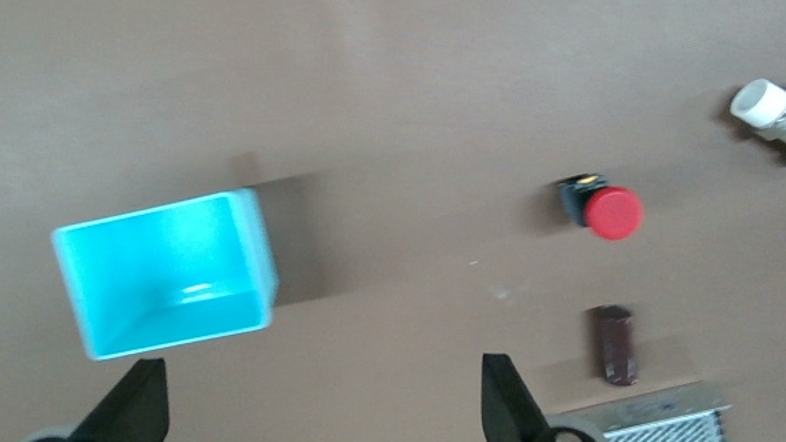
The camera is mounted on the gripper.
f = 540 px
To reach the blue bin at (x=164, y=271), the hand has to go left.
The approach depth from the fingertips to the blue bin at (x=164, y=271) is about 30.7cm.
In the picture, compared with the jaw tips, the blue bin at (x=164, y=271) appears higher.
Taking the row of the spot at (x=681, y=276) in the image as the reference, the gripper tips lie below it.
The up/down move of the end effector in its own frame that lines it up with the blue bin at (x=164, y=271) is 5.9cm down.
